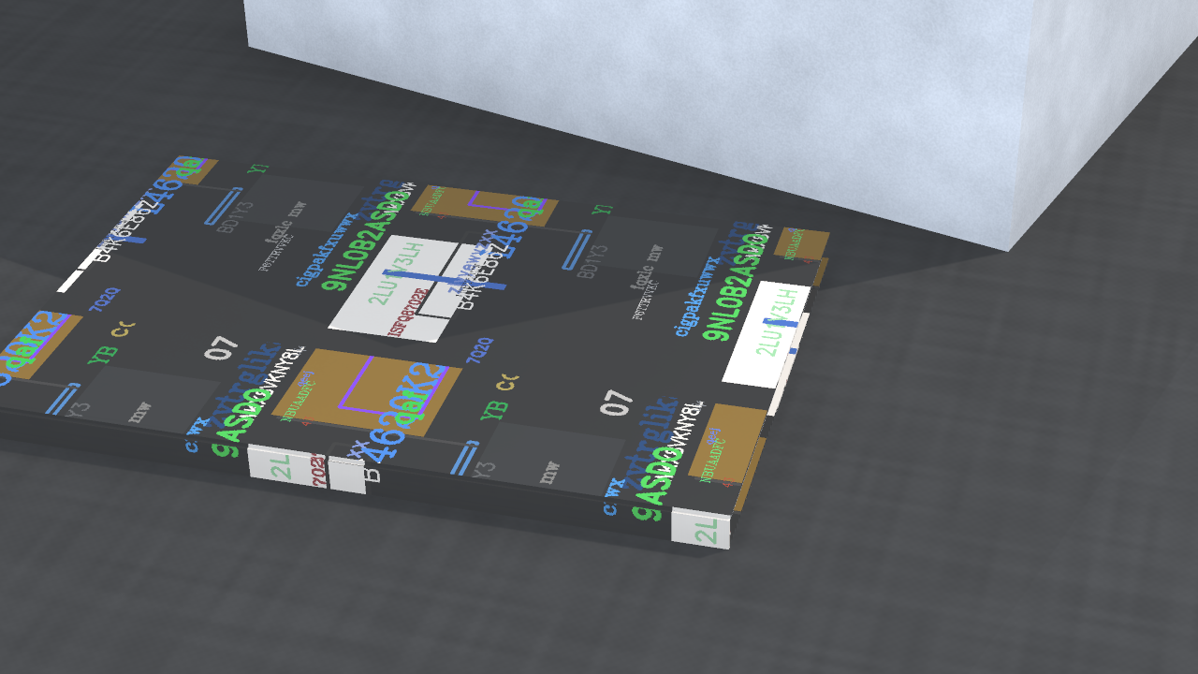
> Which has more distance from the camera: the spot at x=863, y=147 or the spot at x=824, y=508? Reply in plain English.
Of the spot at x=824, y=508 and the spot at x=863, y=147, the more remote from the camera is the spot at x=863, y=147.
> Please determine how far apart the spot at x=824, y=508 and the spot at x=229, y=405 are. Roughly is fine. Reply in plain English.
The distance of the spot at x=824, y=508 from the spot at x=229, y=405 is about 16 centimeters.
> How far off is the spot at x=401, y=355 from the spot at x=980, y=89? Roughly is fine. Reply in plain English.
Straight-line distance, the spot at x=980, y=89 to the spot at x=401, y=355: 19 centimeters.
> is the spot at x=401, y=355 closer than 40 centimeters to the camera
(Y/N)
N
> The spot at x=980, y=89 closer than 90 centimeters to the lens? (Y/N)
Y
